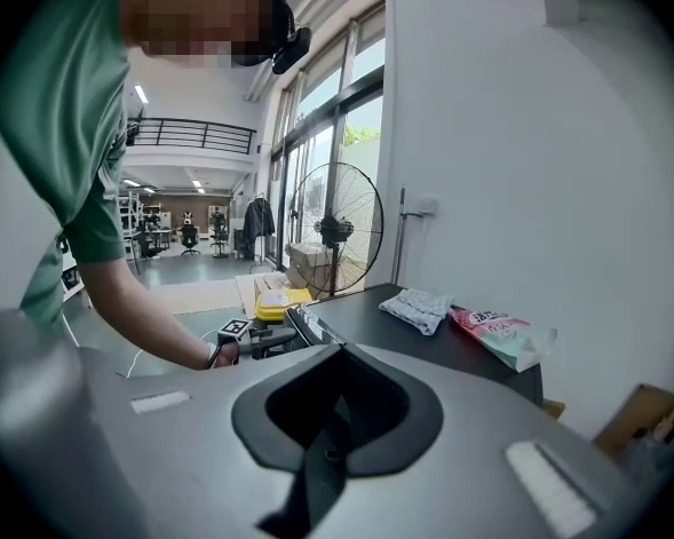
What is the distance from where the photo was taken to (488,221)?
58.9cm

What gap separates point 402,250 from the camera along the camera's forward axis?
3.067 feet

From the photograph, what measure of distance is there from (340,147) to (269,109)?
3163 mm

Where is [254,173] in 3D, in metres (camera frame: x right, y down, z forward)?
(-2.079, -2.376, 3.748)

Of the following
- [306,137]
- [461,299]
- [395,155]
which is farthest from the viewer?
[306,137]

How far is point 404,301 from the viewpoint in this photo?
1.692 ft

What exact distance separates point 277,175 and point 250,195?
130.9 cm

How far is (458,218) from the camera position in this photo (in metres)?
0.694

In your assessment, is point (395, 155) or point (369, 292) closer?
point (369, 292)

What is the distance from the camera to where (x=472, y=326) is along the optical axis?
352 mm

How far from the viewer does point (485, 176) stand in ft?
1.821

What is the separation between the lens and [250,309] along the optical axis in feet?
6.354

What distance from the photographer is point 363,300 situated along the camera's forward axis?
0.570m

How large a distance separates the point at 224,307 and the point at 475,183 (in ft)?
8.296

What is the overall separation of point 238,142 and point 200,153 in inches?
42.40

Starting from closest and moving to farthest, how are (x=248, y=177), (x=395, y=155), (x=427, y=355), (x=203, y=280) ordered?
(x=427, y=355) < (x=395, y=155) < (x=203, y=280) < (x=248, y=177)

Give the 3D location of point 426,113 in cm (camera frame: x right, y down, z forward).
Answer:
(49.8, -86.7, 68.8)

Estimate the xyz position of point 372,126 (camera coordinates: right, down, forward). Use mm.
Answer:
(344, -1406, 1374)

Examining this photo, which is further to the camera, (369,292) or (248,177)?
(248,177)

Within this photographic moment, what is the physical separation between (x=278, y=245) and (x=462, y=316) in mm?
3344

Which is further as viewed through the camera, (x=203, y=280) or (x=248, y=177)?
(x=248, y=177)

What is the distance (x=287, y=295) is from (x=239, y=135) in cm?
512.6

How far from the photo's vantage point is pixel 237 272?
3150 millimetres
